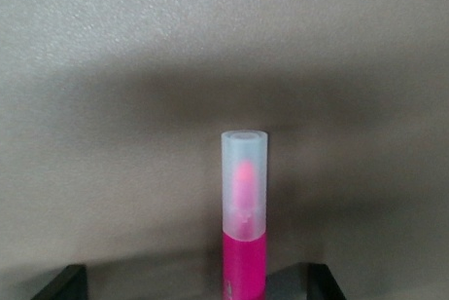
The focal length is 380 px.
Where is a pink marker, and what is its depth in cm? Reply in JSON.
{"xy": [243, 147], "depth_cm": 12.1}
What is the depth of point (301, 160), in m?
0.13
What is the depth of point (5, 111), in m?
0.12
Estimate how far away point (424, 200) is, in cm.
13.4
